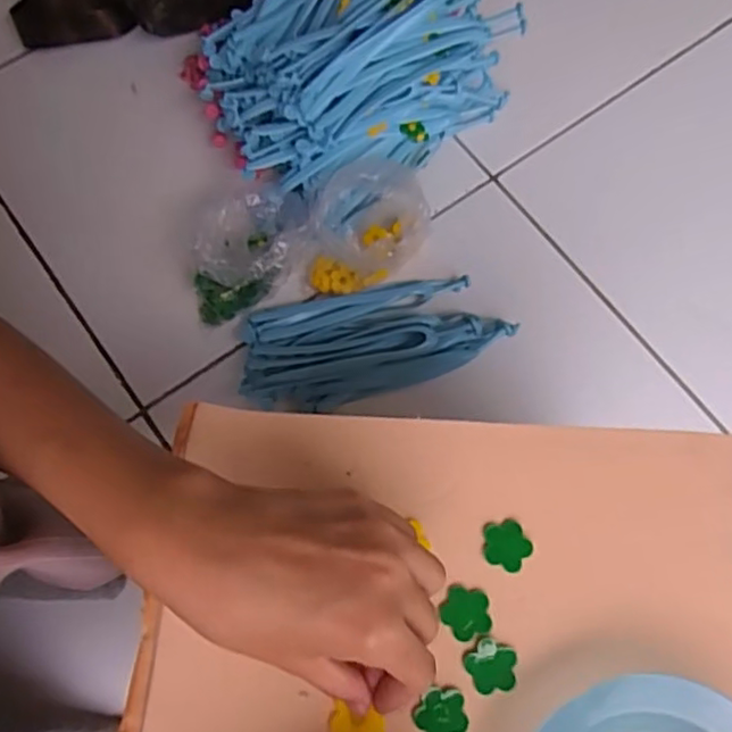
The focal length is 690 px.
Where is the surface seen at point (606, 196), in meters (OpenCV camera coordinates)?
(0.239, -0.169, 0.689)

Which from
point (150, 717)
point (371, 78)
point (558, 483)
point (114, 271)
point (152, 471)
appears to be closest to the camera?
point (152, 471)

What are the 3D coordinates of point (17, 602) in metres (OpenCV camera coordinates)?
(-0.264, 0.180, 0.525)

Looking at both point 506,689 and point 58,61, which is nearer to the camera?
point 506,689

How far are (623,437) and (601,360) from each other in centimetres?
30.9

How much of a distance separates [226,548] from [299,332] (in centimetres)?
37.1

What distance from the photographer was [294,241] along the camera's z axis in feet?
1.891

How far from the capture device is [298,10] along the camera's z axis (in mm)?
612

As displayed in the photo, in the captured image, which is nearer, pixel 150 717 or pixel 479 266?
pixel 150 717

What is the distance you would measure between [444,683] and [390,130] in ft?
1.511

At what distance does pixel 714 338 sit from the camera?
26.25 inches

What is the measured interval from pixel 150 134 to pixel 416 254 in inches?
11.94

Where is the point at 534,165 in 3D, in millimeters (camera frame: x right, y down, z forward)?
(169, -200, 692)

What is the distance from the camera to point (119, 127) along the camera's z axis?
72.0 cm

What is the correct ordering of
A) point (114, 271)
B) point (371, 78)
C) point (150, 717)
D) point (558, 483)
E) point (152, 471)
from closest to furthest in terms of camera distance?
point (152, 471), point (150, 717), point (558, 483), point (371, 78), point (114, 271)

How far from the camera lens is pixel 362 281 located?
0.621m

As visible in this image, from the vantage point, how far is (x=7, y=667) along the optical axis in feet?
1.682

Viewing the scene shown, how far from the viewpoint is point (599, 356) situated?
2.100 ft

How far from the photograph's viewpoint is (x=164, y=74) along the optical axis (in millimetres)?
687

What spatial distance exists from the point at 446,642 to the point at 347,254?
0.351 m

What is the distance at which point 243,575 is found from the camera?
0.246 metres

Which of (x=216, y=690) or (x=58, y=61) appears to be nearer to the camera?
(x=216, y=690)

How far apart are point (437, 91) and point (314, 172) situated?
0.414 ft
